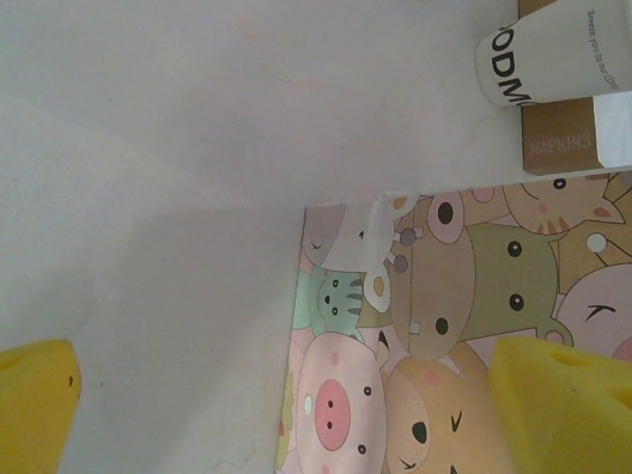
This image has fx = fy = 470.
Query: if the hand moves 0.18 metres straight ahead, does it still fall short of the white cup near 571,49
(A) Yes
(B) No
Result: (A)
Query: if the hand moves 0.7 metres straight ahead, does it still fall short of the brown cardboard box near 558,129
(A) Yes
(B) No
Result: (B)
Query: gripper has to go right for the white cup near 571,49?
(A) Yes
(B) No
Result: (A)
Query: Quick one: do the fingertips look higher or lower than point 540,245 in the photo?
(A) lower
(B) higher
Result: (A)
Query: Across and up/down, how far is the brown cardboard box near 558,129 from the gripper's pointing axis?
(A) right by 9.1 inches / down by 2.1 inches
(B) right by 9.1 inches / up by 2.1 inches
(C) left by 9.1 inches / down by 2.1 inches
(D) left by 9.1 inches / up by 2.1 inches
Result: (A)
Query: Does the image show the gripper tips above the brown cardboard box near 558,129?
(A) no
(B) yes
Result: (A)
